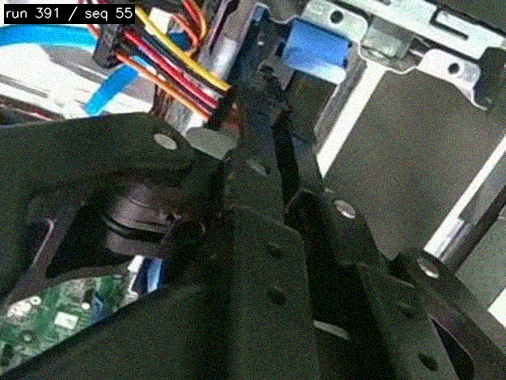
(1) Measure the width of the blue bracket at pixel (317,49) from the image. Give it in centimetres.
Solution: 1.2 centimetres
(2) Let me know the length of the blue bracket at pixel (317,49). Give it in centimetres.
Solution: 1.8 centimetres
